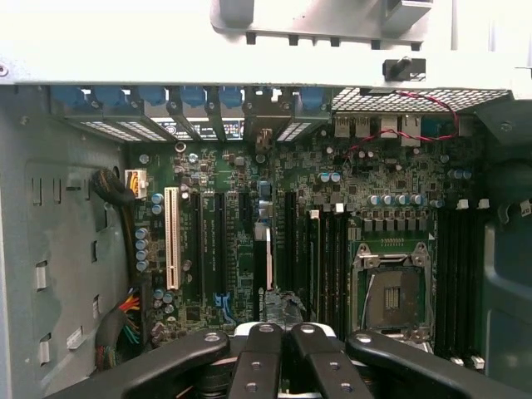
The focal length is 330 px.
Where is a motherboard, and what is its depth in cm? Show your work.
Pixel: (314, 222)
Endpoints: (135, 237), (438, 231)
Apparent size = √((438 − 135)² + (237 − 231)²) = 303 px
True size ≈ 27.3 cm
Distance from the camera = focal length × true size / apparent size = 330 × 27.3 / 303 = 29.7 cm
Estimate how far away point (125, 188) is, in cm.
25.2
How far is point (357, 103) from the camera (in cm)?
23.4
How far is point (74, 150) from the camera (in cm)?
19.7
